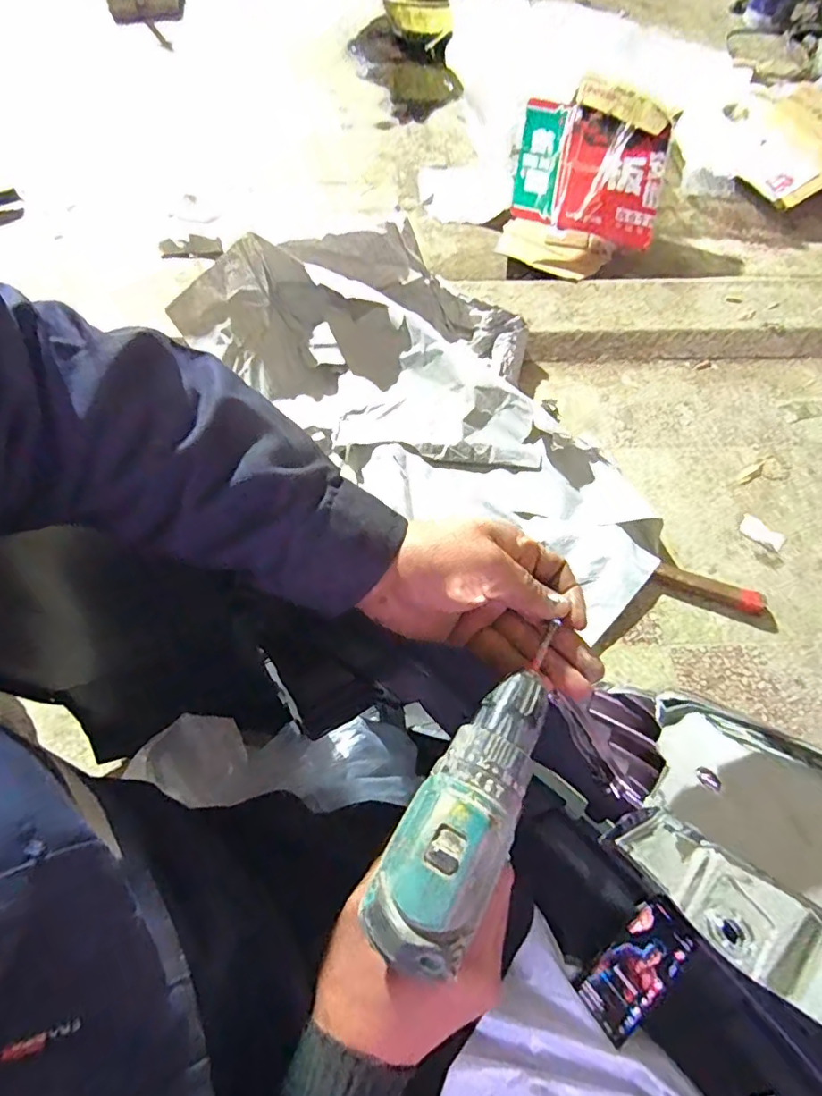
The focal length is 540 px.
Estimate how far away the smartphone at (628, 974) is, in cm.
65.2
